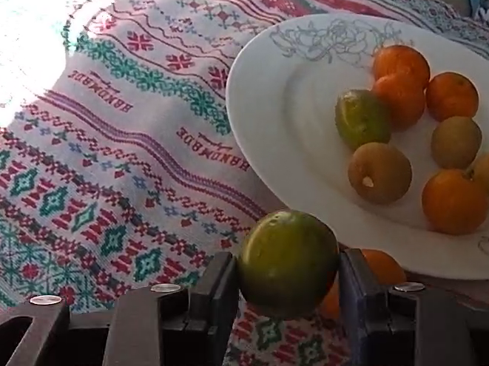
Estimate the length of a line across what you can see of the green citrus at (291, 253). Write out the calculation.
Real size ≈ 2.7 cm
Opposite edges: (264, 312), (310, 214)
Apparent size = √((310 - 264)² + (312 - 214)²) = 108 px
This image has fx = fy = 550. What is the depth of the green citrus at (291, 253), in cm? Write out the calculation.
Distance from the camera = focal length × real size / apparent size = 550 × 2.7 / 108 = 13.8 cm
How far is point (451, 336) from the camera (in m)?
0.083
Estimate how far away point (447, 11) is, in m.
0.406
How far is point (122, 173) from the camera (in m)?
0.227
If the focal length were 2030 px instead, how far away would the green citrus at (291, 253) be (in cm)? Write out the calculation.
Distance from the camera = focal length × real size / apparent size = 2030 × 2.7 / 108 = 50.8 cm
